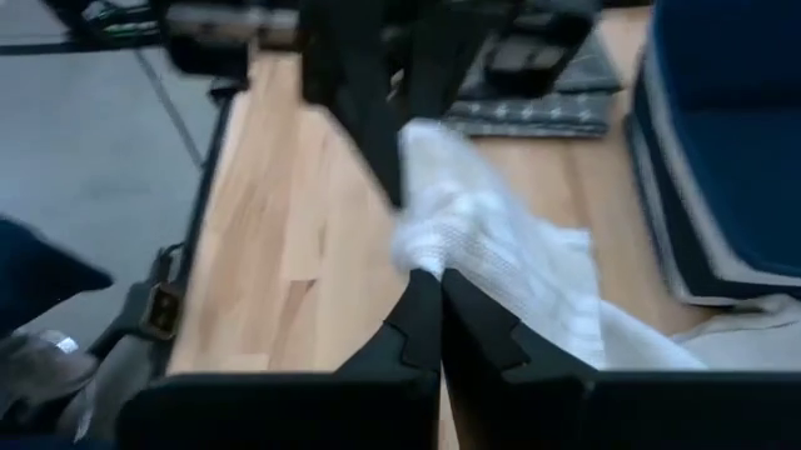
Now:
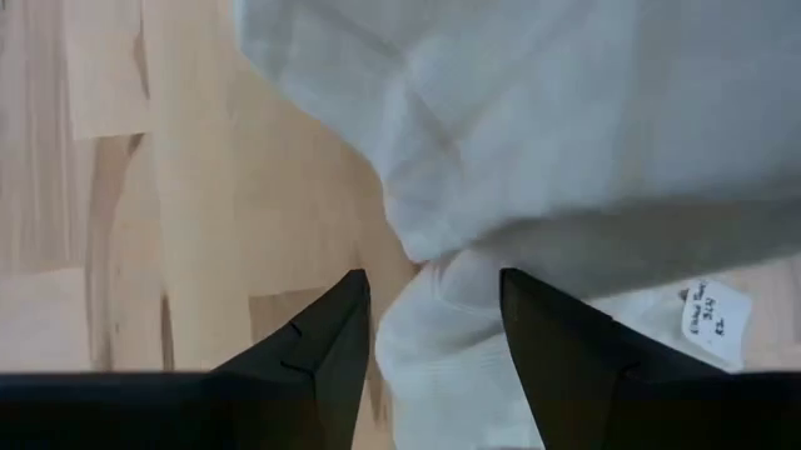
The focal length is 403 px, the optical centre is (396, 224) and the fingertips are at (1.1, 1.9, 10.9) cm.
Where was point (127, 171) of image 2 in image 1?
[302, 300]
